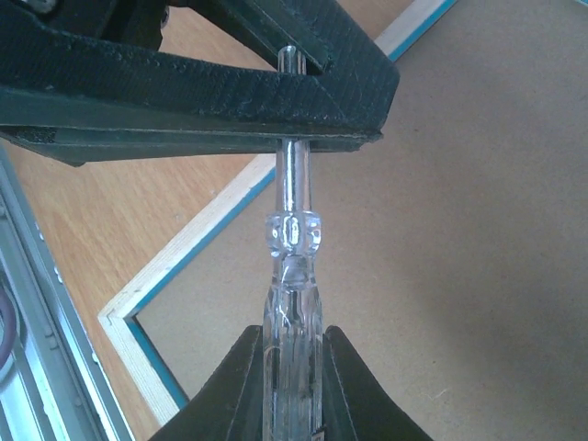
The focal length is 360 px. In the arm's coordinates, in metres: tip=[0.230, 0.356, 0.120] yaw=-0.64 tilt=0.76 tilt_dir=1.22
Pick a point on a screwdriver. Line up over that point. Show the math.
Screwdriver: at (292, 277)
Where the gripper would land: (293, 345)
Offset right in the picture ≈ 0.006 m
Offset up in the picture ≈ 0.016 m
Picture right, in the arm's axes = (cos(yaw), sin(yaw)) = (cos(-0.64), sin(-0.64)) = (0.802, -0.597)
Picture up, in the arm's axes = (-sin(yaw), cos(yaw)) = (0.597, 0.802)
Move = offset right * picture right + offset up * picture up = 0.006 * (0.802, -0.597) + 0.016 * (0.597, 0.802) = (0.014, 0.009) m
Target = tip + move = (0.230, 0.356) + (0.014, 0.009) = (0.244, 0.365) m
Distance to move = sqrt(0.014^2 + 0.009^2) = 0.017 m
Lined up before moving (within 0.02 m)? 0.017 < 0.02, so yes
